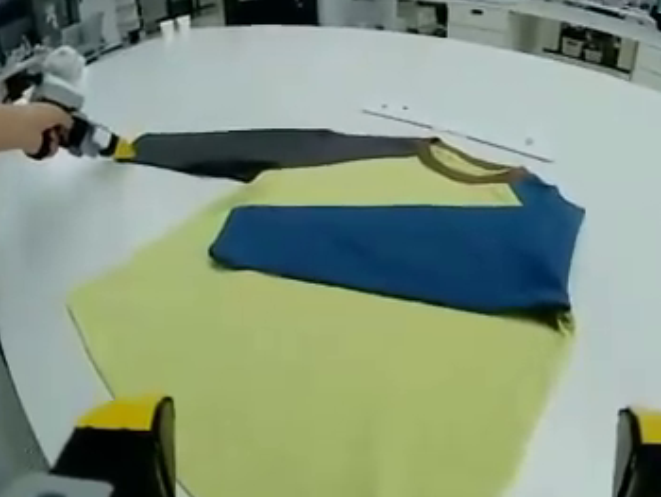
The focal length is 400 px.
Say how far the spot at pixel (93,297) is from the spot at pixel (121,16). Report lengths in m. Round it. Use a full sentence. The 3D distance between the spot at pixel (93,297) and the spot at pixel (121,16) comes to 6.42 m.
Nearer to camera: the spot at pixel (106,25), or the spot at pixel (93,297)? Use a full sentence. In the depth comparison of the spot at pixel (106,25) and the spot at pixel (93,297), the closer one is the spot at pixel (93,297).
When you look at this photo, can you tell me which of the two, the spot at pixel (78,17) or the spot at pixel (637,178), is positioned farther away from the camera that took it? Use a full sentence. Between the spot at pixel (78,17) and the spot at pixel (637,178), the one lying at greater depth is the spot at pixel (78,17).
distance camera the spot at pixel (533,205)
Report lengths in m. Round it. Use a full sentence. The spot at pixel (533,205) is at a depth of 0.36 m.
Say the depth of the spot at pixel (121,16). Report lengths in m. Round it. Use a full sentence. In camera coordinates, the spot at pixel (121,16) has a depth of 4.73 m.
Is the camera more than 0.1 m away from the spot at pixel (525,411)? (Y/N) Y
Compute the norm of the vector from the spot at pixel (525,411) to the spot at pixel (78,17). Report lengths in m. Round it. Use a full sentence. The spot at pixel (525,411) and the spot at pixel (78,17) are 6.63 m apart.
